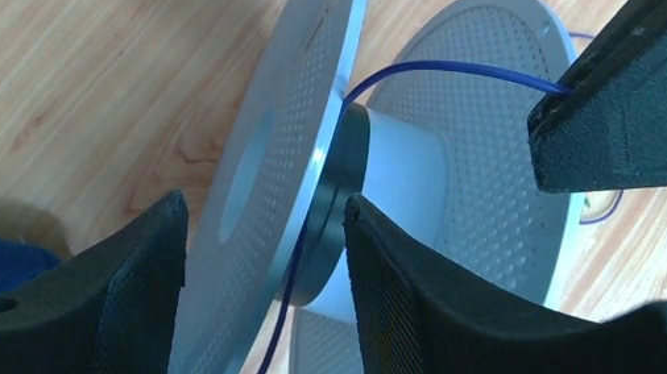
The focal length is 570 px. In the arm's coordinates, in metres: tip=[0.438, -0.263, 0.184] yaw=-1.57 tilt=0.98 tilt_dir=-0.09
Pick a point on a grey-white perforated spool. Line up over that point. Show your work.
Grey-white perforated spool: at (508, 227)
Where the gripper would land: (261, 198)
Gap right in the image ≈ 0.069 m
Gap up in the image ≈ -0.007 m
Image right, in the arm's axes = (cos(yaw), sin(yaw)) = (cos(-1.57), sin(-1.57)) = (0.001, -1.000)
Image up, in the arm's axes = (-sin(yaw), cos(yaw)) = (1.000, 0.001)
Move = gap right × image right + gap up × image up = 0.069 × (0.001, -1.000) + (-0.007) × (1.000, 0.001) = (-0.007, -0.069) m
Target = tip + move = (0.438, -0.263) + (-0.007, -0.069) = (0.431, -0.332) m
Distance to move = √((-0.007)² + (-0.069)²) = 0.069 m
Lined up already (within 0.02 m)? 0.069 ≥ 0.02, so no
